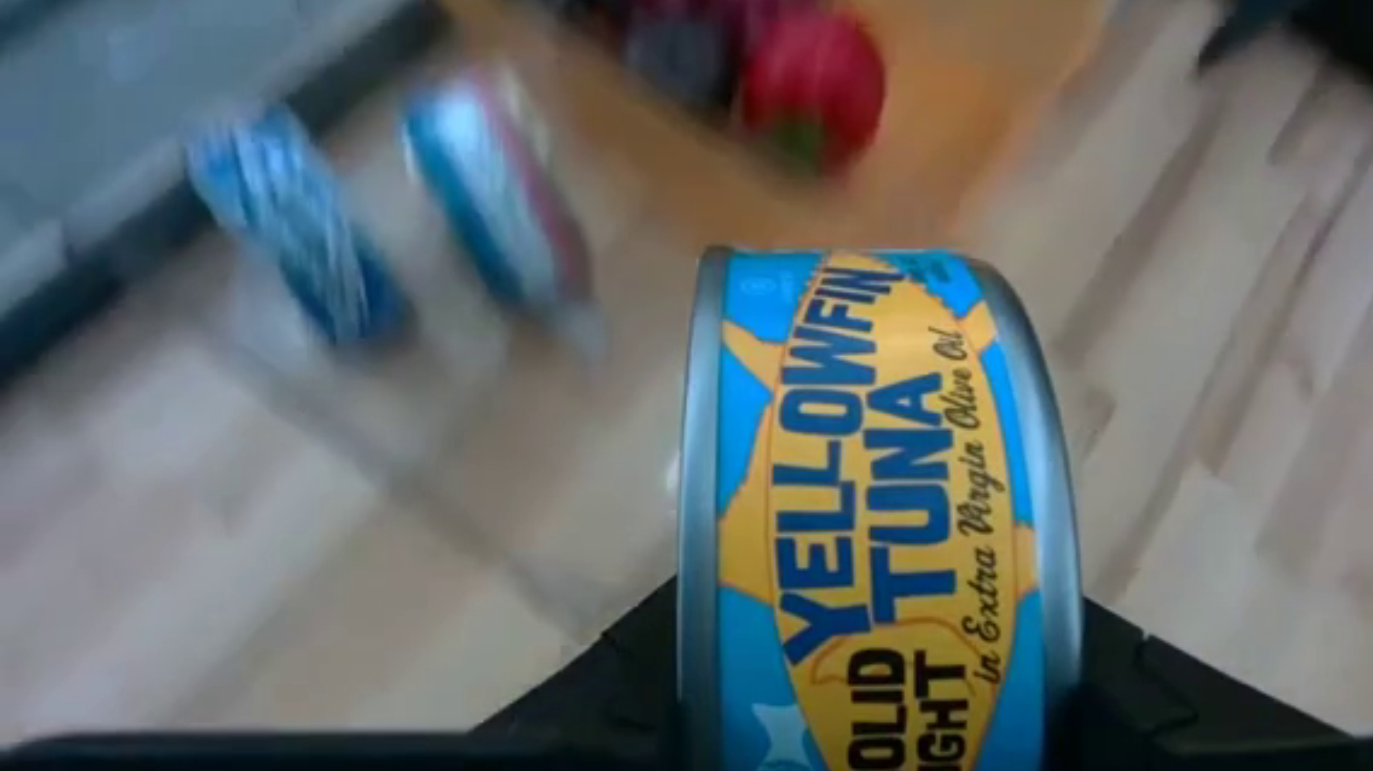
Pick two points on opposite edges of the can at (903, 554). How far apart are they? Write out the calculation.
Actual size ≈ 3.4 cm
Edges: (679, 552), (1075, 557)
Size in the image = √((1075 - 679)² + (557 - 552)²) = 396 px
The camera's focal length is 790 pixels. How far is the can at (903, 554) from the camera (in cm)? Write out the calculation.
Depth = focal length × actual size / size in the image = 790 × 3.4 / 396 = 6.8 cm
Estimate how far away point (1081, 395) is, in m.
0.368
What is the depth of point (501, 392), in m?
0.325
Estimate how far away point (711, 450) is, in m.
0.067
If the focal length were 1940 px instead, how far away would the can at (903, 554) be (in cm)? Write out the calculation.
Depth = focal length × actual size / size in the image = 1940 × 3.4 / 396 = 16.7 cm
